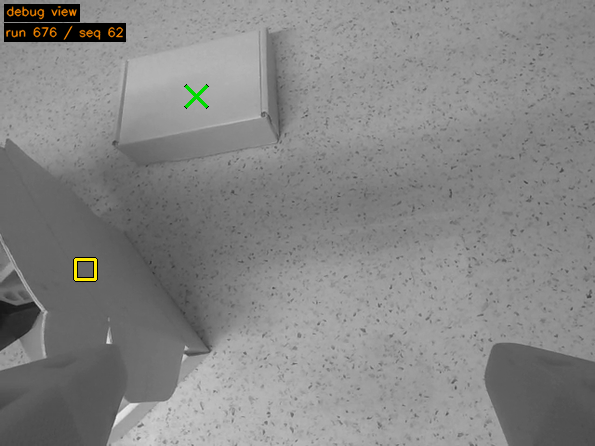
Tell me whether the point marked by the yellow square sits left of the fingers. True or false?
True
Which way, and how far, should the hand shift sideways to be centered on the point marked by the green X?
About 10 centimeters to the left.
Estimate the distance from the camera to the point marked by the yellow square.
The camera is 19 centimeters from the point marked by the yellow square.
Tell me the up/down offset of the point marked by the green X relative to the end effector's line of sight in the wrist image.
You need 3 centimeters up.
